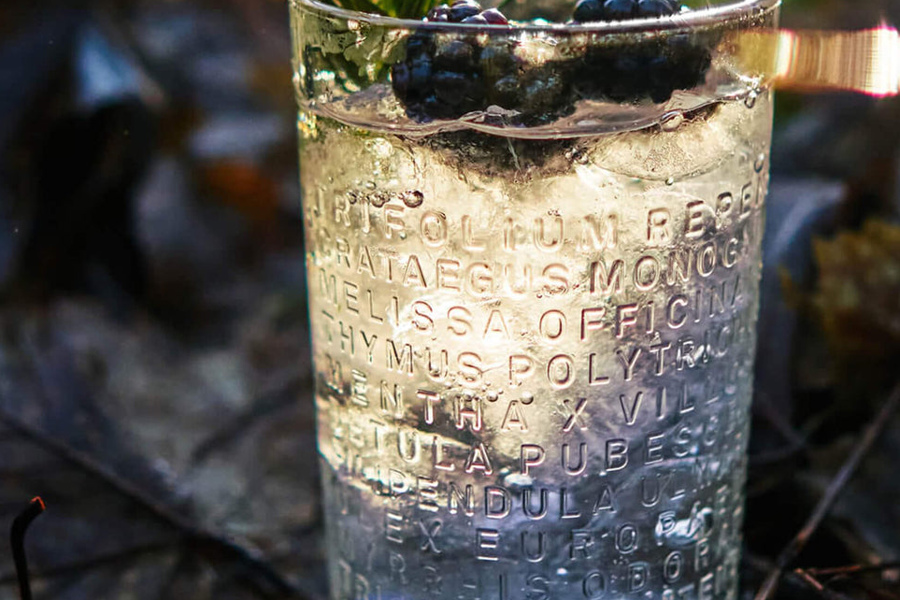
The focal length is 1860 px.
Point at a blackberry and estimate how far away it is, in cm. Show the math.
Pixel: (474, 72)
Opposite edges: (402, 56), (568, 92)
Size in pixels = √((568 - 402)² + (92 - 56)²) = 170 px
True size ≈ 2.4 cm
Distance = focal length × true size / size in pixels = 1860 × 2.4 / 170 = 26.3 cm
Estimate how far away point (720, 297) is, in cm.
28.9
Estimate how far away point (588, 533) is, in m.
0.284
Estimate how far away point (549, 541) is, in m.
0.284
